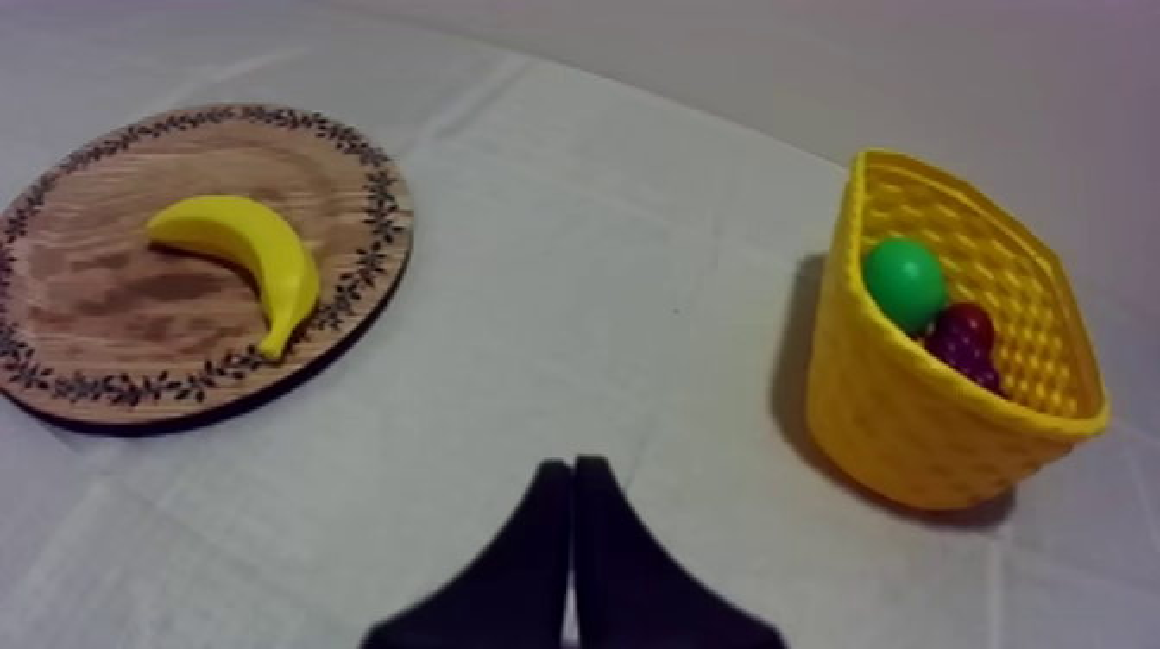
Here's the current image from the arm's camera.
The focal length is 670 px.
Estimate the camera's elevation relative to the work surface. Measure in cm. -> The lens's height over the work surface is 26.3 centimeters.
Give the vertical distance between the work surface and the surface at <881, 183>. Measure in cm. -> The surface at <881, 183> is 8.5 centimeters above the work surface.
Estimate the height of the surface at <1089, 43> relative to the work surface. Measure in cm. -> Relative to the work surface, the height of the surface at <1089, 43> is 22.4 centimeters.
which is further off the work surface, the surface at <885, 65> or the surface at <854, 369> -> The one that's higher is the surface at <885, 65>.
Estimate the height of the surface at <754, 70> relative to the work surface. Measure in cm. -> Relative to the work surface, the height of the surface at <754, 70> is 5.5 centimeters.
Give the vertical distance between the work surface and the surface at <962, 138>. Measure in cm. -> The surface at <962, 138> is 7.8 centimeters above the work surface.
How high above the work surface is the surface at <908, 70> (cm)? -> Measured up from the work surface, the surface at <908, 70> is at 11.4 centimeters.
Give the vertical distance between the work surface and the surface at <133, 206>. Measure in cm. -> Relative to the work surface, the height of the surface at <133, 206> is 0.0 centimeters.
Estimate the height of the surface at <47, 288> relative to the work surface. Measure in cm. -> Measured up from the work surface, the surface at <47, 288> is at 0.0 centimeters.
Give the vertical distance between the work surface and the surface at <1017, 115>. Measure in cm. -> Measured up from the work surface, the surface at <1017, 115> is at 12.4 centimeters.
